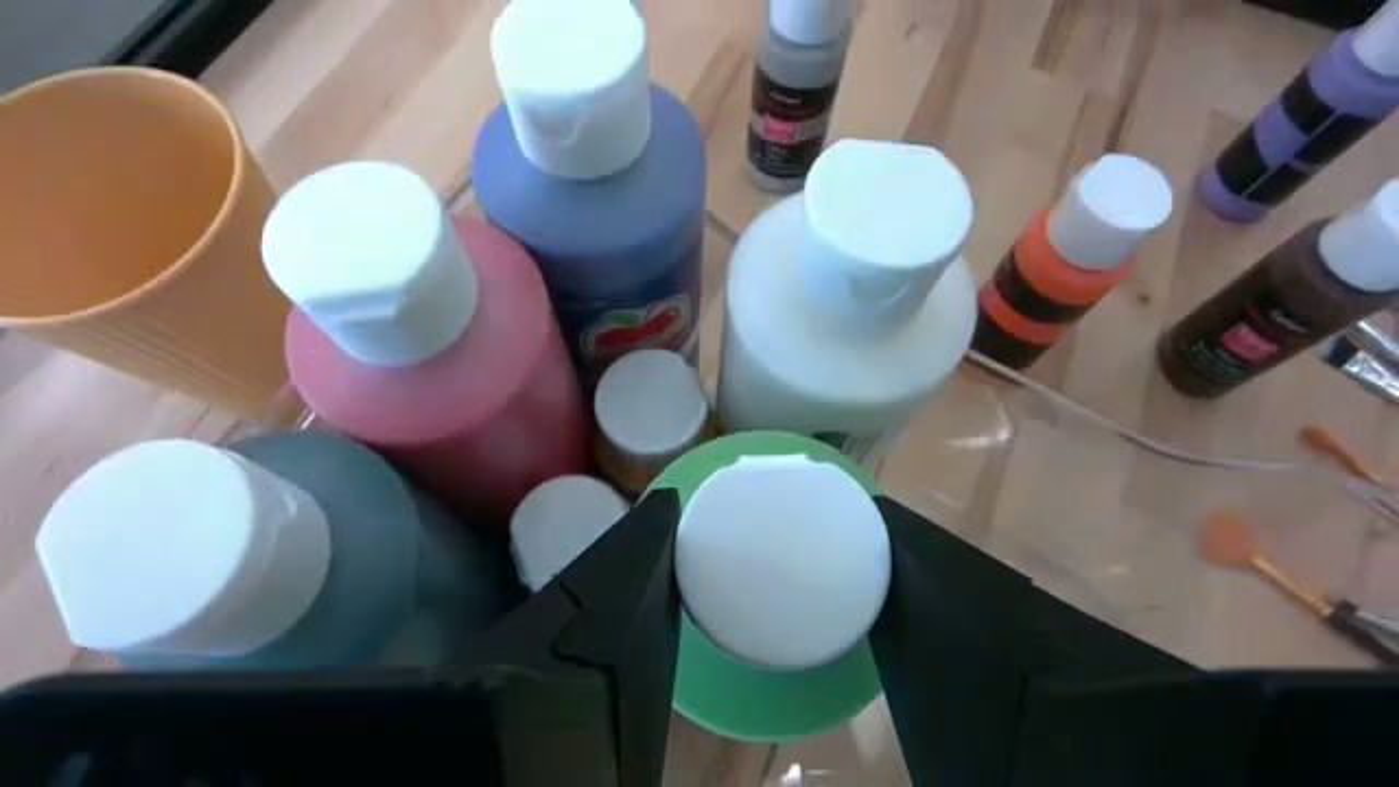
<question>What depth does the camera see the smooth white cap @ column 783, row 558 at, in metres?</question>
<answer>0.087 metres</answer>
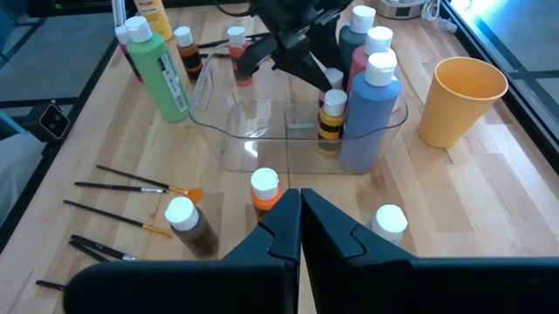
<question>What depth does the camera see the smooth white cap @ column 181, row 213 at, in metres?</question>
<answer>0.262 metres</answer>
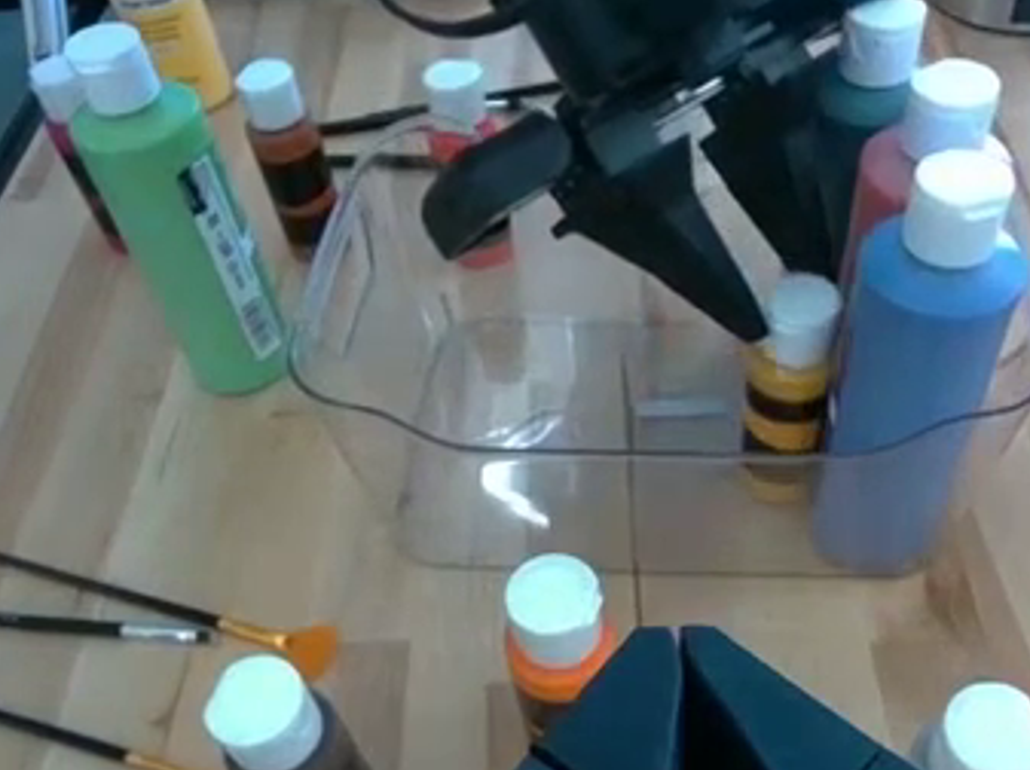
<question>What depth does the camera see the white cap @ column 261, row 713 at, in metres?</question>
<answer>0.262 metres</answer>
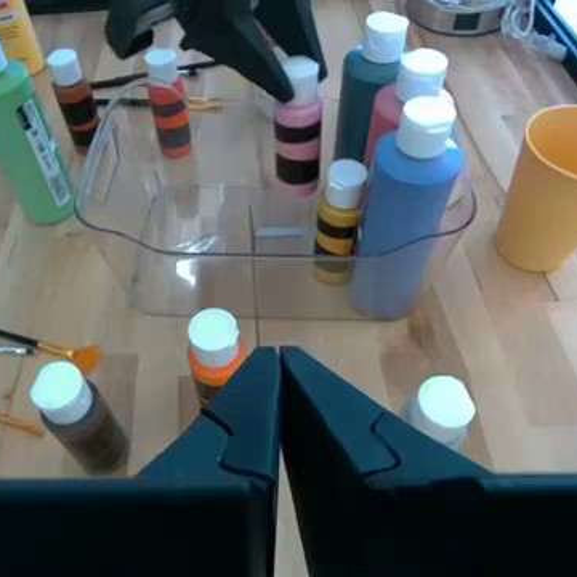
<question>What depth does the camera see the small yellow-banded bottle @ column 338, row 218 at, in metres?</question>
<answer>0.354 metres</answer>
